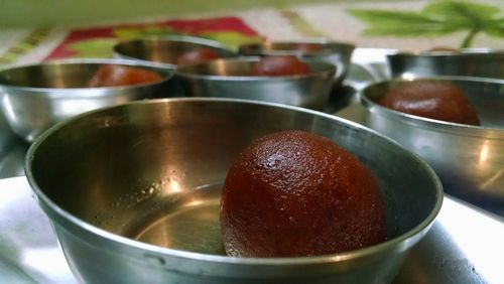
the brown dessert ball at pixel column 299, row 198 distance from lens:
190 mm
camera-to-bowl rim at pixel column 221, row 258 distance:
159 mm
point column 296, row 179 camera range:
193 mm
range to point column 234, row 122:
254 mm
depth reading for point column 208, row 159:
258 mm
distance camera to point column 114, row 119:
238 mm
